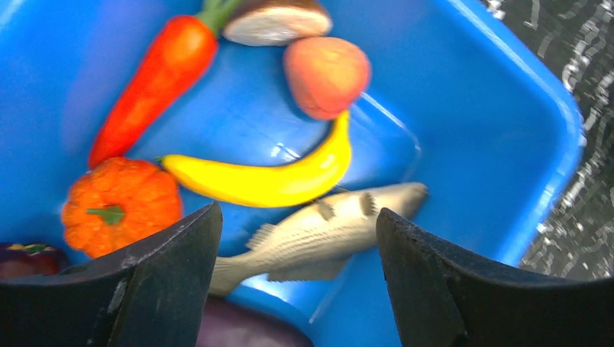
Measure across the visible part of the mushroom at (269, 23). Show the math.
True size ≈ 7.4 cm
Edges: (227, 23), (331, 23)
Apparent size = 331 − 227 = 104 px
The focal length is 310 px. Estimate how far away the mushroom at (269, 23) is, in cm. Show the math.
Depth = focal length × true size / apparent size = 310 × 7.4 / 104 = 22.1 cm
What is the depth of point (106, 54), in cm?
20.1
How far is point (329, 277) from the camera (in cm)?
29.1
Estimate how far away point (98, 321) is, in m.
0.06
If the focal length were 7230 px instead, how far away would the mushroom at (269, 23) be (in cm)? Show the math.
Depth = focal length × true size / apparent size = 7230 × 7.4 / 104 = 514.4 cm
